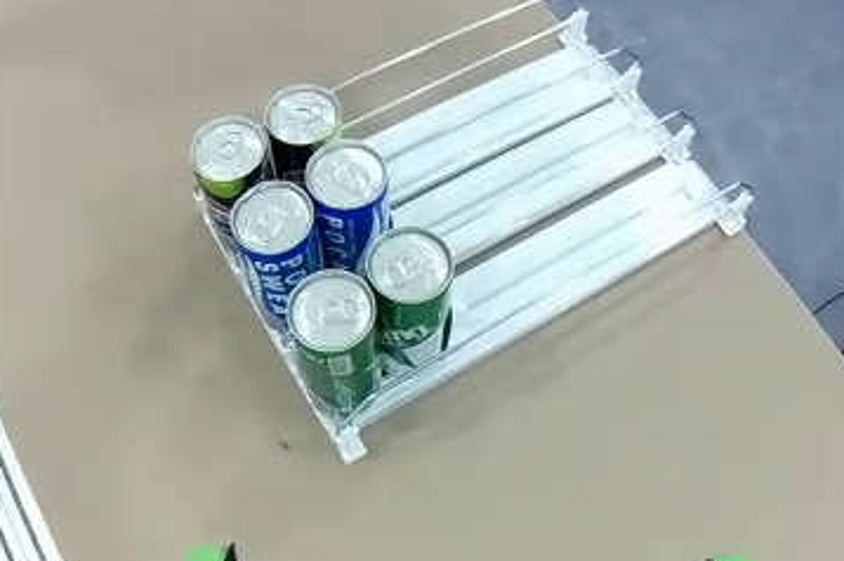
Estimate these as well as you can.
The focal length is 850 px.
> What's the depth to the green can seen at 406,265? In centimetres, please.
50.0
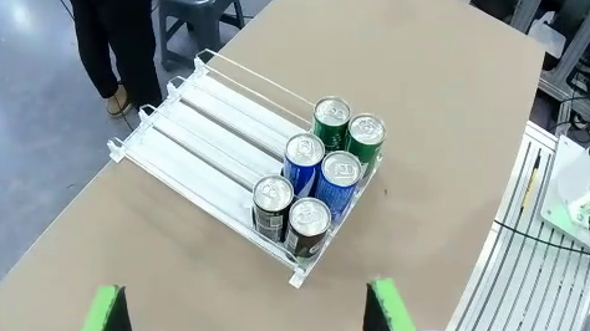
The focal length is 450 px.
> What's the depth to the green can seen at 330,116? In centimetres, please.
60.4
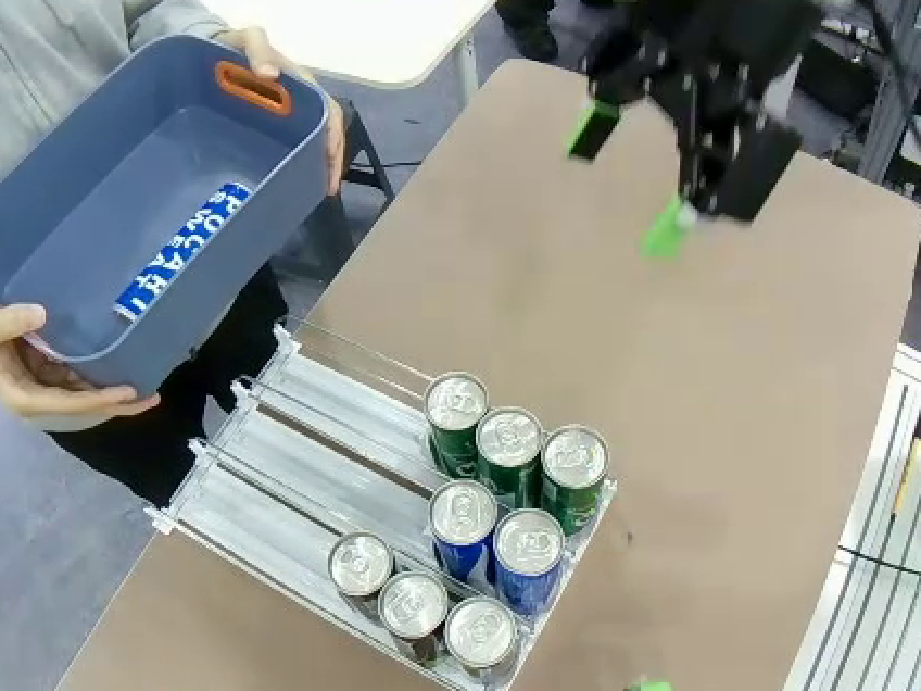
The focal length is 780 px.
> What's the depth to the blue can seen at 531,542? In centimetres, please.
56.0
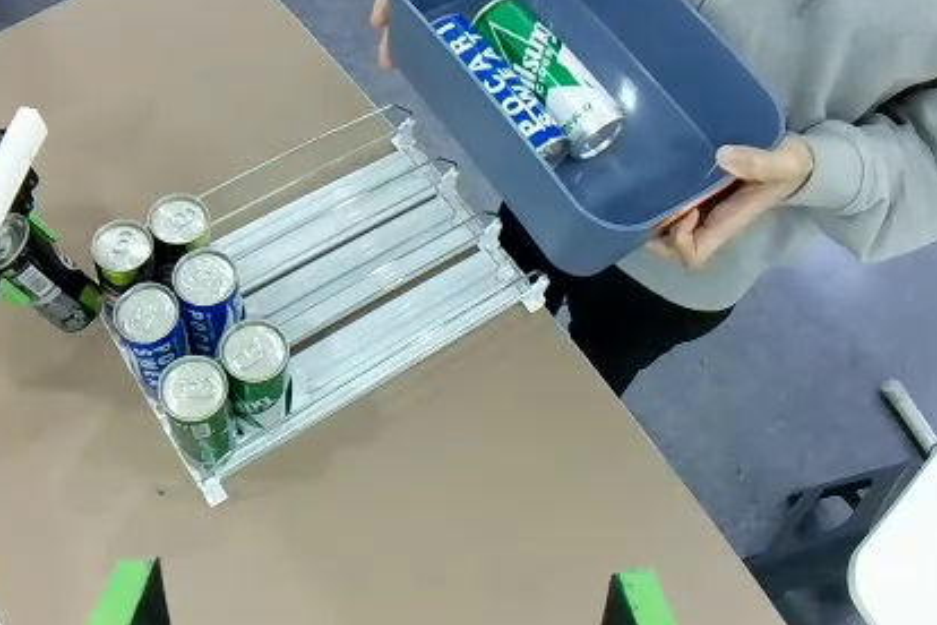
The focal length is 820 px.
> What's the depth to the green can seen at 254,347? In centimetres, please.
60.7
